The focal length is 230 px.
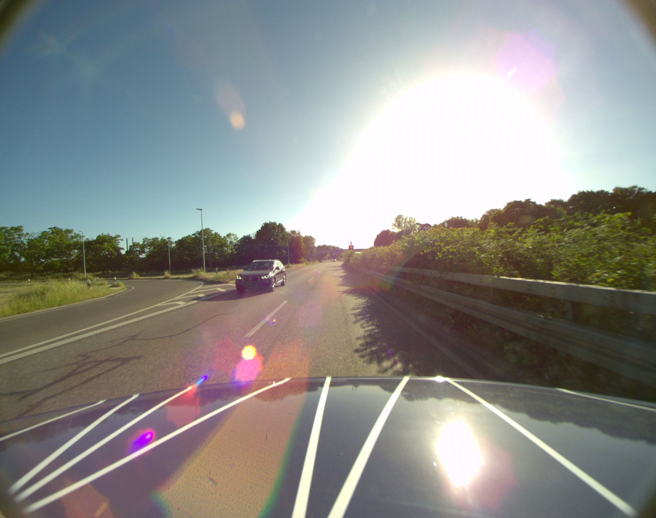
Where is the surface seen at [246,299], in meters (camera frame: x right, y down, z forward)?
(-3.66, 1.66, 10.20)

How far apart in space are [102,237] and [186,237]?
22.9 metres

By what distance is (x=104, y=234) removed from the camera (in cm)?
5630

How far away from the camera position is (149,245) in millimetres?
63011

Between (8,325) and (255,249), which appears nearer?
(8,325)

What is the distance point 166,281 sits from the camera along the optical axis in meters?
29.1

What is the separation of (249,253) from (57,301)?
6895 cm

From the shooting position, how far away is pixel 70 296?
12131mm

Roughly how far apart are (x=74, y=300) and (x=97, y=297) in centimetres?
214

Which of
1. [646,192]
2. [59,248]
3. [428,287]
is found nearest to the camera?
[428,287]

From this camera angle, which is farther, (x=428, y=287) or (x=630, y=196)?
(x=630, y=196)

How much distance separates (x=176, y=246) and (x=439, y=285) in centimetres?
8170

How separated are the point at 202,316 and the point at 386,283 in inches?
270

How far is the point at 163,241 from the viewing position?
2525 inches

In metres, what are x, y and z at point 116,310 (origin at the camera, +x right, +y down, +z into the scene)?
(-8.29, 1.92, 8.99)

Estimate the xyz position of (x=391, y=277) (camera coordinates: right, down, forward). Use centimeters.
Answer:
(278, 69, 1026)

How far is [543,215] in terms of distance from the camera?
2042 inches

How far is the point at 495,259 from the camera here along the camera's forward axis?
193 inches

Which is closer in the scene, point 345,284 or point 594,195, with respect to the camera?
point 345,284

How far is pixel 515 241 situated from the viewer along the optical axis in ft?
17.3

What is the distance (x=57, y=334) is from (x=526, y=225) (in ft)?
243

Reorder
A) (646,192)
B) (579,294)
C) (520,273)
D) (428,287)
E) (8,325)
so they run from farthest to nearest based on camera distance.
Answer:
(646,192) > (8,325) > (428,287) > (520,273) > (579,294)

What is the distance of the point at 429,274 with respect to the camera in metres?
6.51
